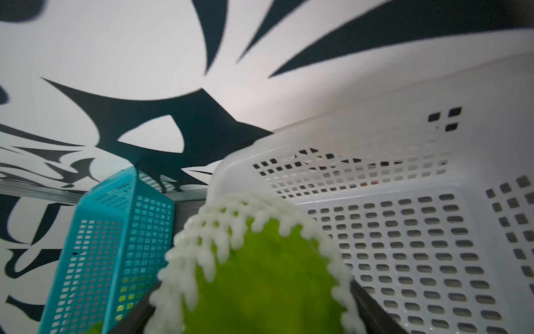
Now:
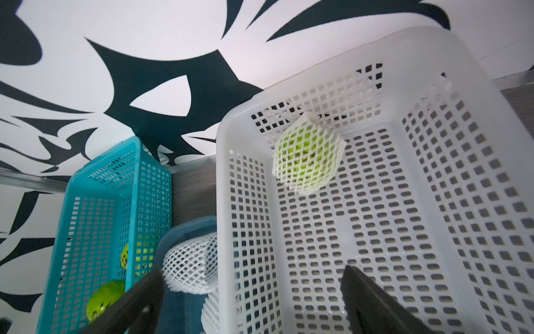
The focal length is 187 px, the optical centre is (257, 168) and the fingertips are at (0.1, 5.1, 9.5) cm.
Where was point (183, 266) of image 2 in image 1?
out of view
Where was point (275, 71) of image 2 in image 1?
[284, 112]
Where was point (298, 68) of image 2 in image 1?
[318, 110]
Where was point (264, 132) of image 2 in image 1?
[271, 183]
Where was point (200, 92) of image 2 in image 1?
[191, 132]
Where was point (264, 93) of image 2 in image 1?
[270, 139]
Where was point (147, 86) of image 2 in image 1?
[130, 125]
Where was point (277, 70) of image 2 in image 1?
[287, 110]
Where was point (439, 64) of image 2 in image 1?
out of view
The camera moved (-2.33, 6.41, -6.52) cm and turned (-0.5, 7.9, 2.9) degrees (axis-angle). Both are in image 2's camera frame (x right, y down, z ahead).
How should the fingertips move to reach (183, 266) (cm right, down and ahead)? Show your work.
Same point in image 1: out of view, so can't triangulate
Depth: about 27.6 cm
Right of the camera: about -10.9 cm
Down from the camera: about 13.5 cm
Offset = (right, down, depth) - fingertips = (-10.9, 13.5, 27.6) - (0.1, 5.1, 9.5) = (-11.0, 8.4, 18.1) cm
Between the fingers? no
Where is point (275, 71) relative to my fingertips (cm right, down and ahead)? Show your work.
Same point in image 1: (284, 112)
Lens distortion: small, but non-square pixels can throw off triangulation
Depth: about 22.9 cm
Right of the camera: about 2.2 cm
Down from the camera: about -11.0 cm
Offset = (right, down, depth) - fingertips = (2.2, -11.0, 22.9) - (0.1, 5.1, 9.5) = (2.1, -16.1, 13.4) cm
Between the fingers? no
